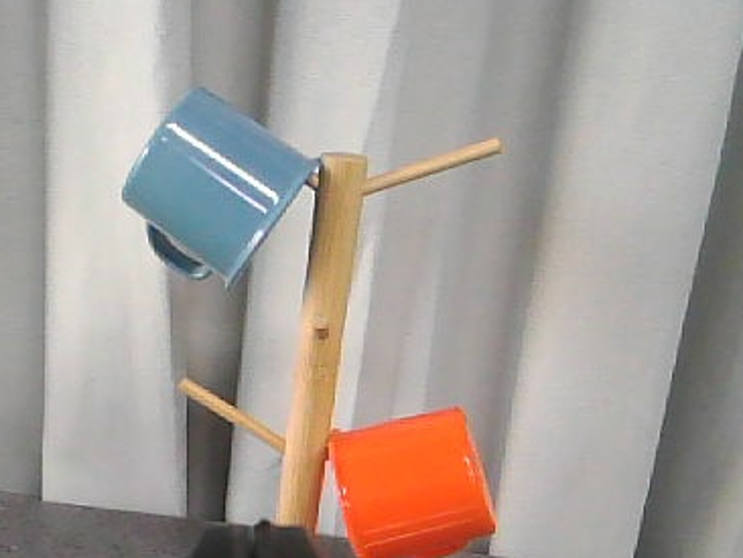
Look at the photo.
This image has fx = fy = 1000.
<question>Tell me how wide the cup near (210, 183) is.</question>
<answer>Roughly 6.8 cm.</answer>
